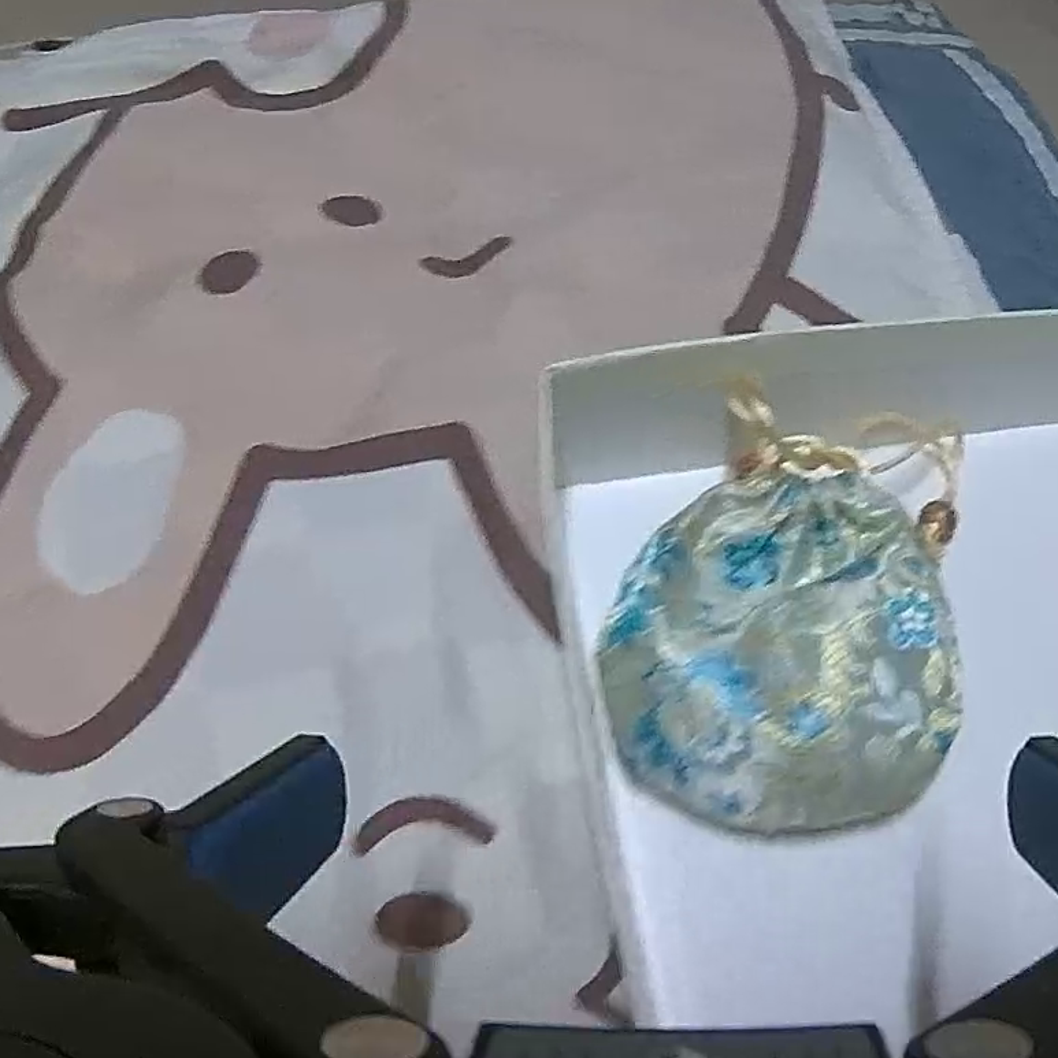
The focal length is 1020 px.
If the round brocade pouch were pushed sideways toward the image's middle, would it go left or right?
left

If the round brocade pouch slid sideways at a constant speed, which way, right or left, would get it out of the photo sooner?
right

